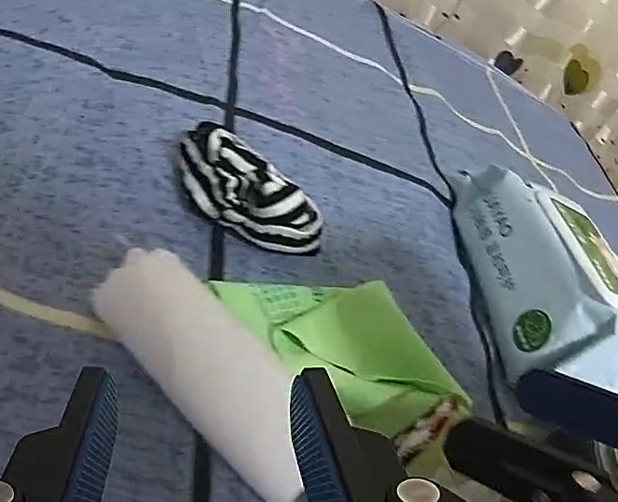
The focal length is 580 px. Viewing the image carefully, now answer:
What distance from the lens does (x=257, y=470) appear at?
18.3 cm

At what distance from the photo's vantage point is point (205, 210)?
0.818 feet

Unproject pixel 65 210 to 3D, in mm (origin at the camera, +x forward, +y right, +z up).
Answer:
(220, -99, 16)

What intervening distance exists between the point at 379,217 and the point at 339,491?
0.844ft

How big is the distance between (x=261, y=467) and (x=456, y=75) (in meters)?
0.500

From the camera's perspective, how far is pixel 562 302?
0.964 ft

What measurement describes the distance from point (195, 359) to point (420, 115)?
0.334m

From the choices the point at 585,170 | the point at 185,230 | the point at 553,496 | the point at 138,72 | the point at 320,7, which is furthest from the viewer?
the point at 585,170

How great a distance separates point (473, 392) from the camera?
0.283 meters

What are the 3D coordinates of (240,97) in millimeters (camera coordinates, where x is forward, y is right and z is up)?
(331, -39, 91)

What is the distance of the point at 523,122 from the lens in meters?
0.608

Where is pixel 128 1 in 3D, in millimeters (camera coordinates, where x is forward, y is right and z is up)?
(343, -115, 167)

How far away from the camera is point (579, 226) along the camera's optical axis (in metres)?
0.327

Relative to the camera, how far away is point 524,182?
34.5cm

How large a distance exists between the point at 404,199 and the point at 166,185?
156 mm

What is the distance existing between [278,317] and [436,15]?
0.617 m

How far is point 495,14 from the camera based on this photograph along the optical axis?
690 millimetres

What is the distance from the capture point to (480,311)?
333 millimetres

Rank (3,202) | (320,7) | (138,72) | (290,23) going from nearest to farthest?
(3,202) < (138,72) < (290,23) < (320,7)

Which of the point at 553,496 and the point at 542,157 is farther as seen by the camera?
the point at 542,157

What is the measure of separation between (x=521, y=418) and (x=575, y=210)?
5.55 inches

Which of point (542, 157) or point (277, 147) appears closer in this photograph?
point (277, 147)

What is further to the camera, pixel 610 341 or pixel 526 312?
pixel 526 312
